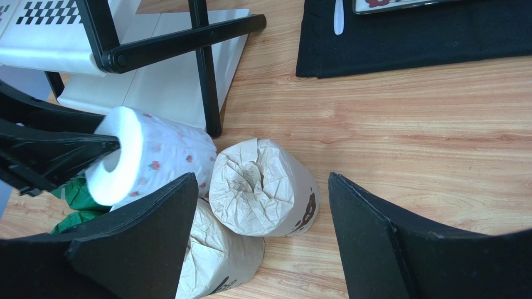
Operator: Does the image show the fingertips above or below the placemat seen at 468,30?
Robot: Below
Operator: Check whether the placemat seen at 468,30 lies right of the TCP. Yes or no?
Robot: Yes
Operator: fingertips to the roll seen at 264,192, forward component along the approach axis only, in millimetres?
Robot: Approx. 58 millimetres
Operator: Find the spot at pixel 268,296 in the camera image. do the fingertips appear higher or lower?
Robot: Higher
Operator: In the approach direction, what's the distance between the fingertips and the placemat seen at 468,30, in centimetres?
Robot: Approx. 25.5 centimetres
